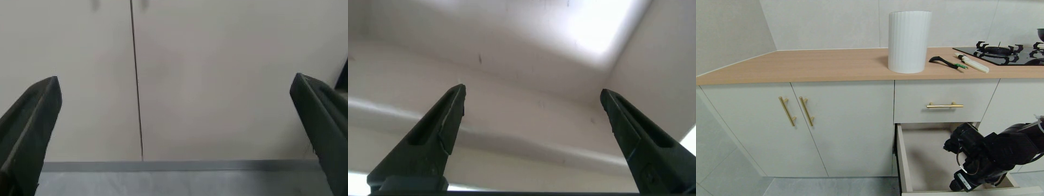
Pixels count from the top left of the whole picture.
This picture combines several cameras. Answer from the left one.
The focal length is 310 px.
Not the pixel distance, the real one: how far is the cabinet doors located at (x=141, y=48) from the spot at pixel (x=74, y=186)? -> 0.492 m
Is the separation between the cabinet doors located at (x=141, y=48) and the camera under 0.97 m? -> Yep
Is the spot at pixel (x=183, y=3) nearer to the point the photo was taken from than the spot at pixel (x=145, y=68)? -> Yep
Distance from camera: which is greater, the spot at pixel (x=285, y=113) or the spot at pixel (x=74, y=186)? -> The spot at pixel (x=74, y=186)
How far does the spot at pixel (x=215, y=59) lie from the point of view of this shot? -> 0.607 m
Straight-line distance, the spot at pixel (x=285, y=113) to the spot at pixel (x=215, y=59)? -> 0.230 m
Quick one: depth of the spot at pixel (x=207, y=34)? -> 0.572 m
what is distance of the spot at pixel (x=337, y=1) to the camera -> 0.544 m
